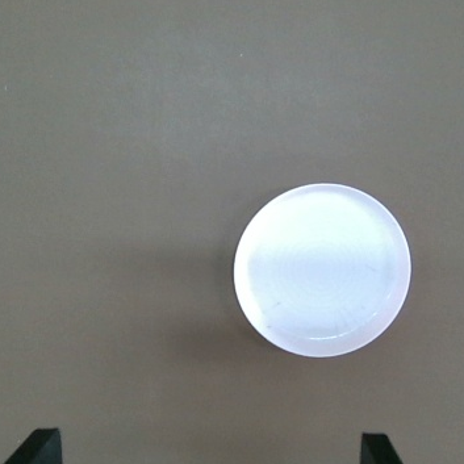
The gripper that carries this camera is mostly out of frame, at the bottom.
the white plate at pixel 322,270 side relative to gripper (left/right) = right
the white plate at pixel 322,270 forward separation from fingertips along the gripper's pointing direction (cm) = 38.7
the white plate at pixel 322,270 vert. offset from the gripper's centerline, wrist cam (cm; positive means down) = -0.4
